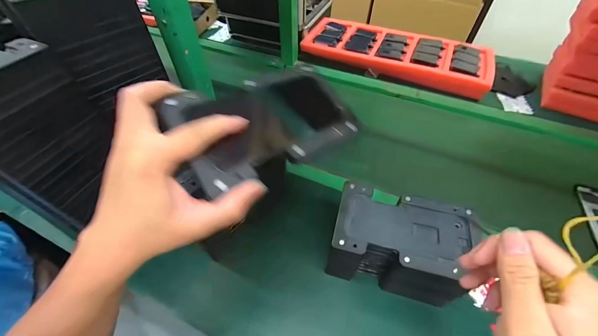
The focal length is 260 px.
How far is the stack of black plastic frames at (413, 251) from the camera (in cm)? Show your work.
Endpoints: (339, 205), (482, 239)
Real size ≈ 22.4 cm
Apparent size = √((482 − 339)² + (239 − 205)²) = 147 px
Depth = focal length × real size / apparent size = 260 × 22.4 / 147 = 39.6 cm
